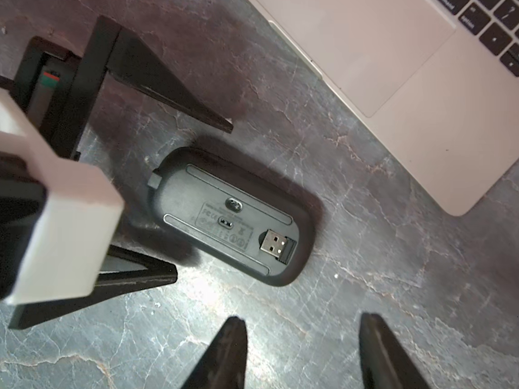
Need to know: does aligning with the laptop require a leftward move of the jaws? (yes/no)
No
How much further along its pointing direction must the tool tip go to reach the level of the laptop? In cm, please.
Roughly 17.1 cm
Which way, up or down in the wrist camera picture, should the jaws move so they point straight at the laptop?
Up
